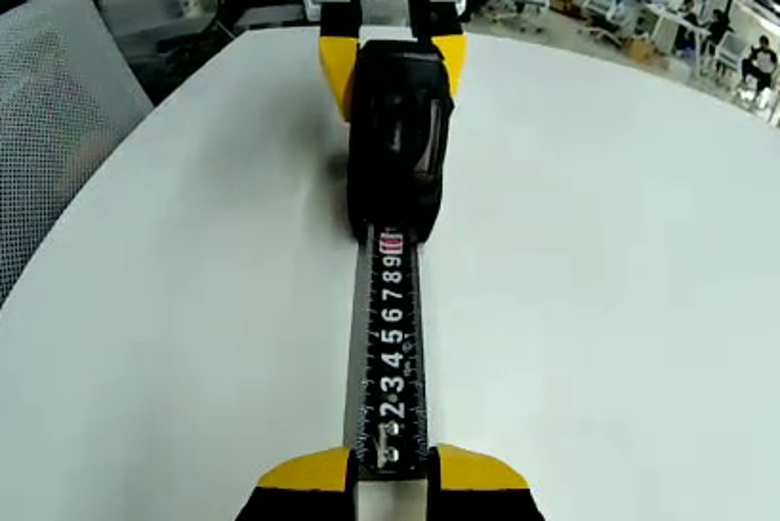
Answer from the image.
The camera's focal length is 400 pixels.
**Question:** Test: the tape measure width greater than 5 centimeters? Yes or no?
**Answer:** no

**Question:** Give me the range from the camera to the tape measure. Reply in plain English.
**Answer:** I'd estimate 12.4 centimeters.

